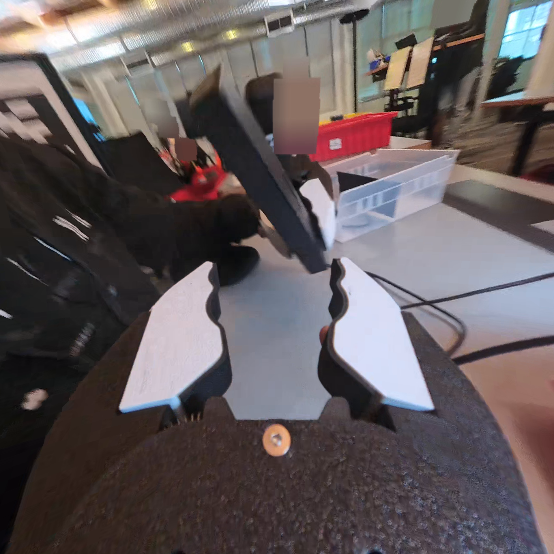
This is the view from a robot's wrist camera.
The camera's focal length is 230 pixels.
Operator: what is distance between the spot at (x=515, y=41) and the spot at (x=347, y=548)
Give it in meters.
Robot: ~6.580 meters
Operator: How far back from the lens is the spot at (x=79, y=251) in meters?
Robot: ~0.286 meters
Operator: whats closer to the camera the spot at (x=328, y=360) or the spot at (x=410, y=95)
Robot: the spot at (x=328, y=360)
Operator: Along the viewing direction, how far away is the spot at (x=420, y=83) in meters?
Robot: ~2.155 meters
Operator: is the spot at (x=272, y=352) closer than 0.44 meters to the camera
Robot: yes
Operator: Which is farther away in this picture, the spot at (x=515, y=41) or the spot at (x=347, y=548)?
Robot: the spot at (x=515, y=41)
Operator: If you measured straight from the spot at (x=272, y=352) to the spot at (x=410, y=95) with a ruler, what would you get in meters?
Robot: ~4.487 meters
